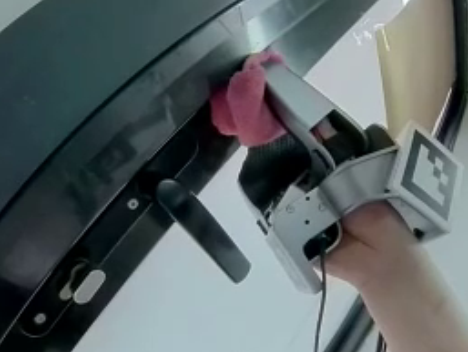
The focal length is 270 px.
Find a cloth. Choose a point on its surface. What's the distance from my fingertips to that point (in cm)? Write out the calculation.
Where the fingertips would meet: pixel (268, 335), depth ≈ 11.0 cm
Cloth: pixel (248, 99), depth ≈ 20.5 cm
Forward = object depth - fingertip depth = 20.5 - 11.0 = 9.5 cm
Right of the fingertips ≈ -0.9 cm
Down from the fingertips ≈ -13.9 cm
Straight-line distance = sqrt(forward^2 + right^2 + down^2) = sqrt(9.5^2 + (-0.9)^2 + (-13.9)^2) = 16.9 cm
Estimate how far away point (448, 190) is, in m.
0.177
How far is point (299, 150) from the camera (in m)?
0.223
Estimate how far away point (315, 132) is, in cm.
19.4
